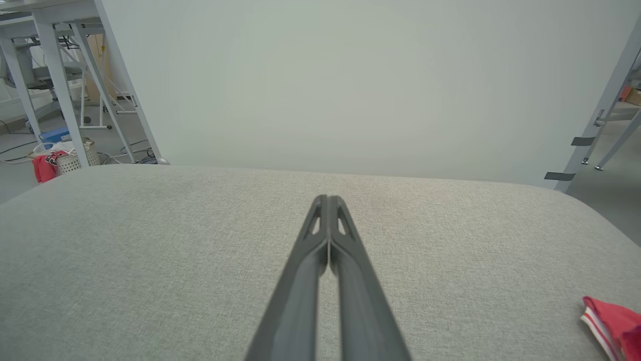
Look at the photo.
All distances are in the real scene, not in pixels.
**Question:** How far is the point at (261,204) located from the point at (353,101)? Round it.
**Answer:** Looks like 36 centimetres.

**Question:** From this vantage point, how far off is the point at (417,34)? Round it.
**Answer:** I'd estimate 50 centimetres.

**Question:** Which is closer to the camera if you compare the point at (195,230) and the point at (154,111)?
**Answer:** It looks like the point at (195,230) is nearer.

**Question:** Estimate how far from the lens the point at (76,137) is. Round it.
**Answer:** That's 103 centimetres.

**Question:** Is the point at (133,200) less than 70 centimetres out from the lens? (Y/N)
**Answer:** Y

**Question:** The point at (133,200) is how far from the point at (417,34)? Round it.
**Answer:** Estimated: 62 centimetres.

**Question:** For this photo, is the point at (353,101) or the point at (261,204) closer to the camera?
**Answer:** That would be the point at (261,204).

